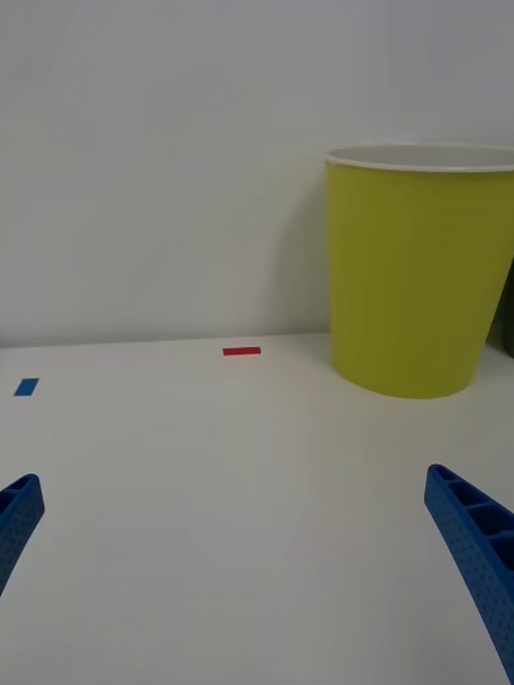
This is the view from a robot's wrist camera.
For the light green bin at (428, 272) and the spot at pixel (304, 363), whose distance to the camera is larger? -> spot at pixel (304, 363)
